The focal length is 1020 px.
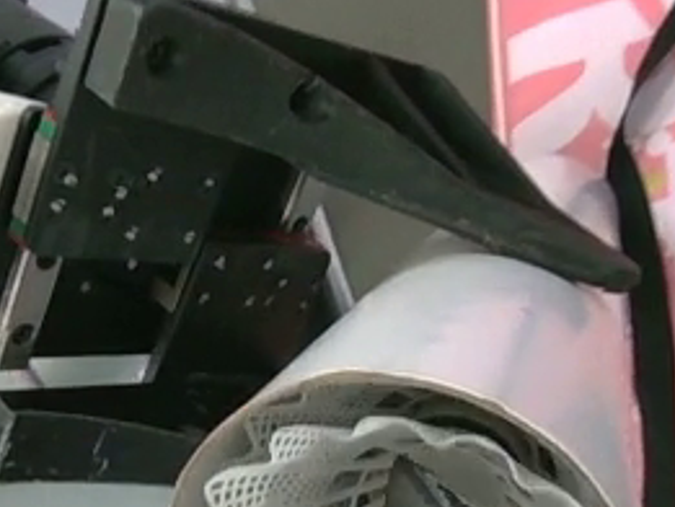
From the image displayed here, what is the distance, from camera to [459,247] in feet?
0.757

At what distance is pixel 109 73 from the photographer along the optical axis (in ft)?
0.647

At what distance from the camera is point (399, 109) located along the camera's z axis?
243mm

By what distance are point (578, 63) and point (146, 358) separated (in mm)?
347

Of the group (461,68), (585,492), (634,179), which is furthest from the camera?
(461,68)

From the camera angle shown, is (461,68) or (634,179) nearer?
(634,179)

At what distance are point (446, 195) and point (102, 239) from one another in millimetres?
75

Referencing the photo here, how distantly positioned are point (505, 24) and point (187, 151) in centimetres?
38.2

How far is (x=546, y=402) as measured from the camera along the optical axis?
0.481 ft

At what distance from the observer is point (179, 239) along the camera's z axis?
0.239m

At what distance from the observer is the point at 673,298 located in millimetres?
475

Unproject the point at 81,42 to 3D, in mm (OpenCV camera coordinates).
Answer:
(-51, -42, 202)

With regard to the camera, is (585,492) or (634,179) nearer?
(585,492)

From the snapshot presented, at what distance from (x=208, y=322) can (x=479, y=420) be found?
11.7cm

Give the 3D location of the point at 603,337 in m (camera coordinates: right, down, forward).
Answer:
(0.052, 0.017, 0.206)

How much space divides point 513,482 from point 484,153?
120 millimetres

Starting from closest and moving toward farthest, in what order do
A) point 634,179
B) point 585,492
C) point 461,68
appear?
point 585,492 < point 634,179 < point 461,68

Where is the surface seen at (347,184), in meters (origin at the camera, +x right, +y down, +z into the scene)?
(0.002, -0.014, 0.218)

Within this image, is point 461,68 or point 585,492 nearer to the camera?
point 585,492

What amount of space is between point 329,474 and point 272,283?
115mm

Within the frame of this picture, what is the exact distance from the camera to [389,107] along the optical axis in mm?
244

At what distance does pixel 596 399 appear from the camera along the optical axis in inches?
6.47

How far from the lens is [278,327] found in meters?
0.274
